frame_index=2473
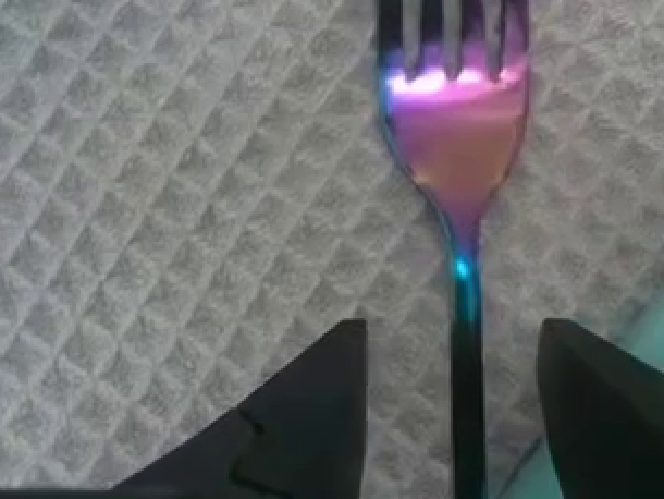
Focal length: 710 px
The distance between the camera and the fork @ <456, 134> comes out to 11 cm.
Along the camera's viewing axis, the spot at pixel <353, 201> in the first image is 11 cm out.
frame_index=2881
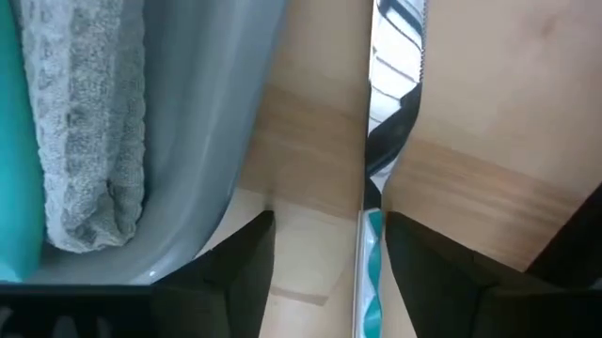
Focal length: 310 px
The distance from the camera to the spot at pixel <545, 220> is 12 cm.
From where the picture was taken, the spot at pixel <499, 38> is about 8 cm away.
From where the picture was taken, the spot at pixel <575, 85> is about 9 cm away.
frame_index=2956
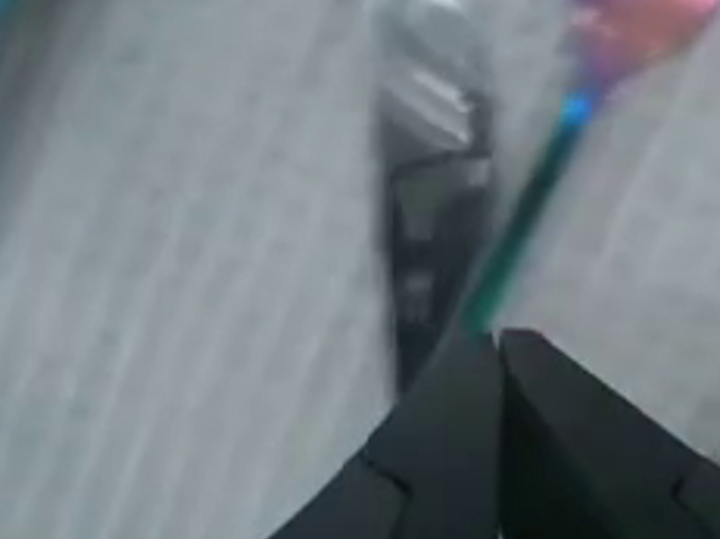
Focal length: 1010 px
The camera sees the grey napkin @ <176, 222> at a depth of 17 cm.
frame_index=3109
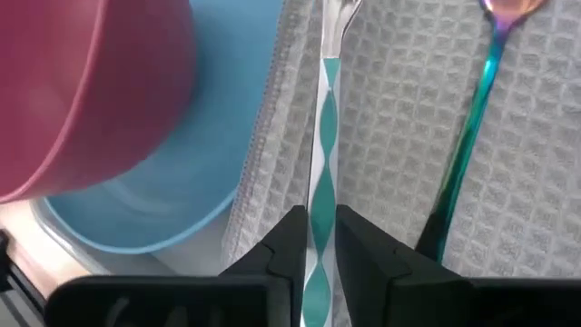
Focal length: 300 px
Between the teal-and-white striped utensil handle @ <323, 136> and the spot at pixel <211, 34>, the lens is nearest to the teal-and-white striped utensil handle @ <323, 136>.
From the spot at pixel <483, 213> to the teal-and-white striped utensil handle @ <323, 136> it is 6 cm.
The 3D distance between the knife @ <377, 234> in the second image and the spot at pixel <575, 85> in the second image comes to 8 cm.
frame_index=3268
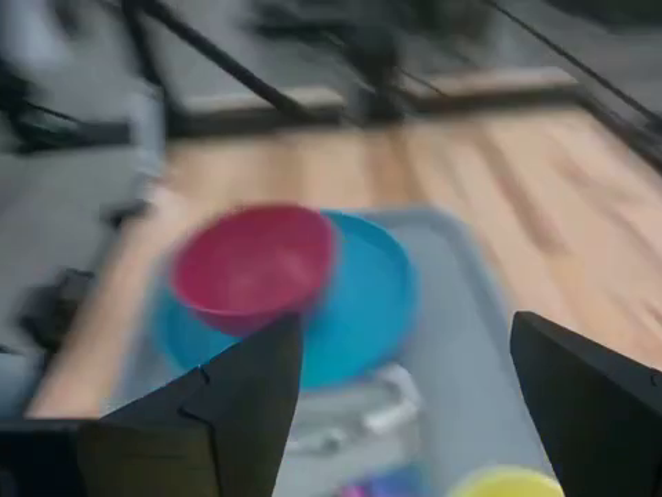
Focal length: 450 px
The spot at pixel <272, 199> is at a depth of 62 cm.
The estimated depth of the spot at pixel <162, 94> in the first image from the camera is 11 cm.
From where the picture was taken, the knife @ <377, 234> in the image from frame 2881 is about 10 cm away.
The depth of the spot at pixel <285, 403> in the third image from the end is 17 cm.
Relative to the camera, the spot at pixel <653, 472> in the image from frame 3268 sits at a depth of 6 cm.
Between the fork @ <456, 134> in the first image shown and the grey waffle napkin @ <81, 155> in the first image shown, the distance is 6 cm.
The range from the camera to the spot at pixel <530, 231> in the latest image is 52 cm.
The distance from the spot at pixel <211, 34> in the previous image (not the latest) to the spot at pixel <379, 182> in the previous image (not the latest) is 14 cm.
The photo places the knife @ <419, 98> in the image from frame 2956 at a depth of 15 cm.
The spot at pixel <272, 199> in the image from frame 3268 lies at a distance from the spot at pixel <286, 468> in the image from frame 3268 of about 38 cm.
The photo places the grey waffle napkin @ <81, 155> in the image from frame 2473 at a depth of 11 cm.
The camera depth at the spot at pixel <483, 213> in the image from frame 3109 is 10 cm.
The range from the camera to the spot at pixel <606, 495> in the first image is 8 cm.
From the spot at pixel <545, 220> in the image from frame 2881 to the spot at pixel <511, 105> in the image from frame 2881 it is 5 cm.
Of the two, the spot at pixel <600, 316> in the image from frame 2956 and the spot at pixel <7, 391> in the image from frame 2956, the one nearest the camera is the spot at pixel <600, 316> in the image from frame 2956.
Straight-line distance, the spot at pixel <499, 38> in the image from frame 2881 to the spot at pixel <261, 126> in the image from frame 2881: 7 cm.
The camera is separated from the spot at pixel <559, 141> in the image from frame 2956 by 15 cm.
